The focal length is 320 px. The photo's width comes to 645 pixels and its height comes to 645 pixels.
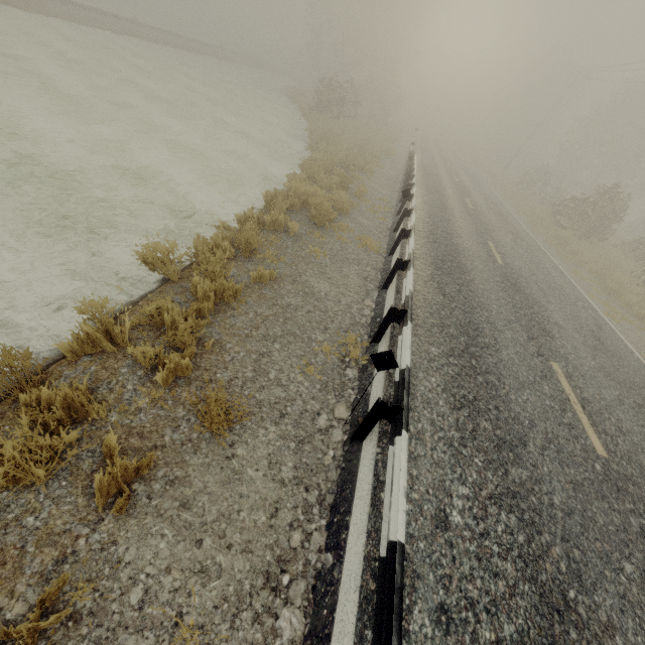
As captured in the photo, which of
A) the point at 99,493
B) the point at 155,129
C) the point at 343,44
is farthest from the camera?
the point at 343,44

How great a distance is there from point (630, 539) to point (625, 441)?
83.5 inches

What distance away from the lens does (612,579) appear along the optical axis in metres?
3.42

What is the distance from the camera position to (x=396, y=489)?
2.81 metres

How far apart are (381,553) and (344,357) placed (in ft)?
9.53

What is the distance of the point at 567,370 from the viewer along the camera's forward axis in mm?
6656

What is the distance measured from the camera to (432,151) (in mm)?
34094

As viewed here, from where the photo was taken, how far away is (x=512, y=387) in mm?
5566

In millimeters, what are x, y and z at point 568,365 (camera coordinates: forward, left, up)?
(6844, -5229, -909)

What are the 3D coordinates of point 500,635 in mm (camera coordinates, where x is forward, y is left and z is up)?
(2754, -1519, -2672)

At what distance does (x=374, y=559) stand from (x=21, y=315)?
538cm

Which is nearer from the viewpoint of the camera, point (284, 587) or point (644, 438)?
point (284, 587)

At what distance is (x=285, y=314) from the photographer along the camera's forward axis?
18.2 feet

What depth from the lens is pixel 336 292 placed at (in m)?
6.62

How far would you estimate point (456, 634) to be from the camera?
2674 millimetres

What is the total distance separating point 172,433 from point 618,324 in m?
13.9

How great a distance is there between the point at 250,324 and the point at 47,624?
3.62 meters

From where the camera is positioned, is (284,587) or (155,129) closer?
(284,587)

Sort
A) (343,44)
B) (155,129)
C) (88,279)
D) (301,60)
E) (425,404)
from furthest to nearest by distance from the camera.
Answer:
(301,60)
(343,44)
(155,129)
(88,279)
(425,404)

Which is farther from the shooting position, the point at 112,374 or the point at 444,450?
the point at 444,450

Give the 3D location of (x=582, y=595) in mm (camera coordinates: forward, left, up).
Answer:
(3203, -2578, -2708)

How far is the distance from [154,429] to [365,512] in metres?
2.33

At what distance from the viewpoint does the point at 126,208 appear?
7586 millimetres
